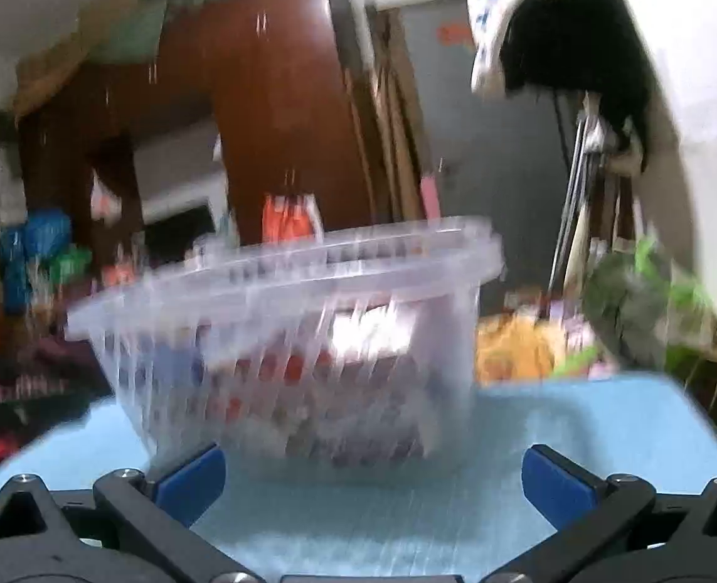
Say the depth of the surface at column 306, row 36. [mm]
2269 millimeters

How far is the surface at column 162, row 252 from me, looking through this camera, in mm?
3082 millimeters

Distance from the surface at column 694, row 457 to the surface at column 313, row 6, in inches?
104.4 inches

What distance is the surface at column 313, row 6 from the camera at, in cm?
222.2 centimeters

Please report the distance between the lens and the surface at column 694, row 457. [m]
0.205 meters

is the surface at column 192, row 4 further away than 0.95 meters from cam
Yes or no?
Yes

